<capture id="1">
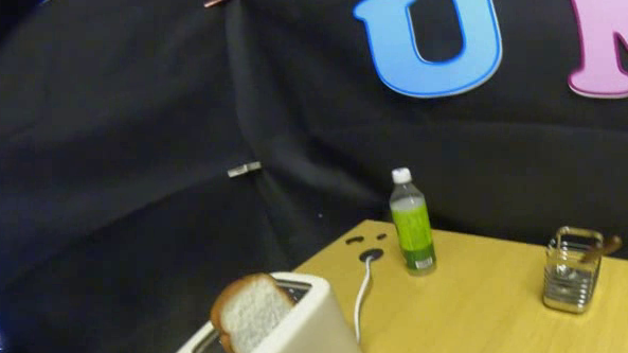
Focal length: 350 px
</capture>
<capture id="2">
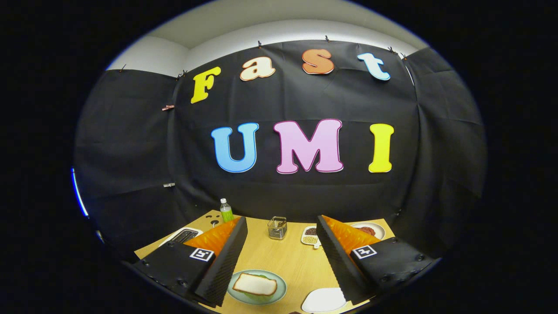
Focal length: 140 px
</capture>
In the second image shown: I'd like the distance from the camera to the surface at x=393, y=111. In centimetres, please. Roughly 55.9 cm.
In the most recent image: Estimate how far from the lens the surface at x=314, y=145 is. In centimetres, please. That's 68.7 cm.
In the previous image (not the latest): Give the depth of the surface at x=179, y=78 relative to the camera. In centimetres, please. Close to 93.4 cm.
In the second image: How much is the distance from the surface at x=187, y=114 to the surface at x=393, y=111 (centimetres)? About 134.8 cm apart.
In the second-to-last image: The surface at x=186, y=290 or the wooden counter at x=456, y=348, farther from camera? I'd go with the surface at x=186, y=290.
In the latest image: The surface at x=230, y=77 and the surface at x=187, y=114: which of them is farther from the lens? The surface at x=187, y=114 is more distant.
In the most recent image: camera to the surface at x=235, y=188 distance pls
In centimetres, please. About 82.8 cm.
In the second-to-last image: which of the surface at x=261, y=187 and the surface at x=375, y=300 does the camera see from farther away Looks like the surface at x=261, y=187.
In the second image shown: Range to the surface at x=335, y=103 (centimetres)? 62.6 cm, roughly.
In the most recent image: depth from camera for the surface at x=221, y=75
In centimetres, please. 72.1 cm, roughly.
